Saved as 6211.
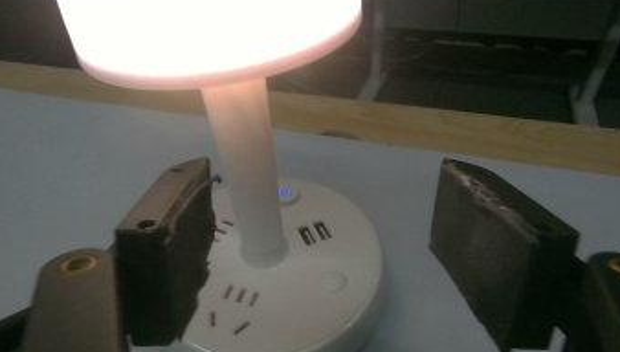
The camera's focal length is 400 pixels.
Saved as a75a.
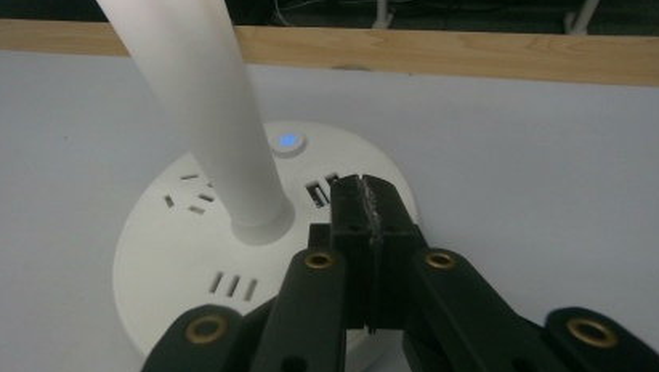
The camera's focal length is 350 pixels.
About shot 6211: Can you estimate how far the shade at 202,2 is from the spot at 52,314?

7.1 cm

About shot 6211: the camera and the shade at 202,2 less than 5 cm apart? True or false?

false

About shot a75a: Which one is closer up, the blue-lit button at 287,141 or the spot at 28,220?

the blue-lit button at 287,141

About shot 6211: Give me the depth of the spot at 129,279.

7.0 cm

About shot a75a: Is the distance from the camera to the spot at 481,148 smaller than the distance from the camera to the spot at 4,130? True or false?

true

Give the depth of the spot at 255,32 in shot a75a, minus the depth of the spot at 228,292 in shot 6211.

15.4 cm

